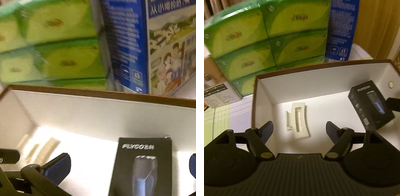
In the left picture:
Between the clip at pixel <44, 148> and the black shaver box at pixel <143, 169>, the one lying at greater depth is the clip.
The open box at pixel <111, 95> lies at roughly 23.7 cm from the camera.
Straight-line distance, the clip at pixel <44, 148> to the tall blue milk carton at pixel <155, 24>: 27.5 cm.
